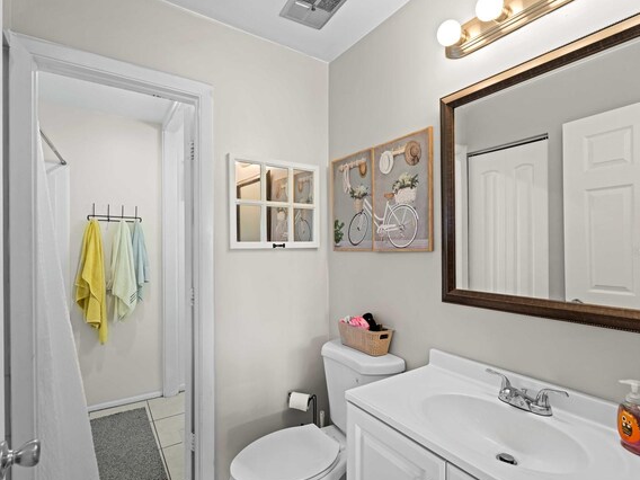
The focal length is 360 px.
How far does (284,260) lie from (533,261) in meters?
1.18

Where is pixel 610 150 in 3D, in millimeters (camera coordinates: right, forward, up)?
(806, 1024, 248)

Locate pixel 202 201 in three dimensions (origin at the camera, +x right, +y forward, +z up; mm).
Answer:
(-558, 1707, 182)

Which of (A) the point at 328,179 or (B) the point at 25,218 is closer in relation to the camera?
(B) the point at 25,218

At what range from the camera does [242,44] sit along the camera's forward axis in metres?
1.85

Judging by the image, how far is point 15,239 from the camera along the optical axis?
132 cm

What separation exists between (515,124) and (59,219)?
299 centimetres

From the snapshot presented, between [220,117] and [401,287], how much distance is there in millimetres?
1191

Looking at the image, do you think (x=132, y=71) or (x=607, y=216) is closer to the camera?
(x=607, y=216)

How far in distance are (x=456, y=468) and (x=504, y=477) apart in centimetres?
12

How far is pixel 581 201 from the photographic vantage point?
42.6 inches

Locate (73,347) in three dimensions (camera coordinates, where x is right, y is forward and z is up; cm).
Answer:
(-111, 160, -49)

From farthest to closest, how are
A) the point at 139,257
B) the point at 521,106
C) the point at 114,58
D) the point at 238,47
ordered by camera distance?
1. the point at 139,257
2. the point at 238,47
3. the point at 114,58
4. the point at 521,106

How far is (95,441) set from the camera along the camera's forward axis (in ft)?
7.62

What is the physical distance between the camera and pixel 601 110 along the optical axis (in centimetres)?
105

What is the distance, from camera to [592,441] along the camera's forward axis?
0.95 meters

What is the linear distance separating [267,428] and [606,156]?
184 cm

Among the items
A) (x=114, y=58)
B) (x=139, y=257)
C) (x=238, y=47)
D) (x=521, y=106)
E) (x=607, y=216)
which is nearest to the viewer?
(x=607, y=216)

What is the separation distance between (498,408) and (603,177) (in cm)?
76

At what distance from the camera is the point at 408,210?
161cm

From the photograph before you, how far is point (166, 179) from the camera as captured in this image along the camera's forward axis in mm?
3091

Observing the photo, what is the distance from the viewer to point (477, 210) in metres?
1.36
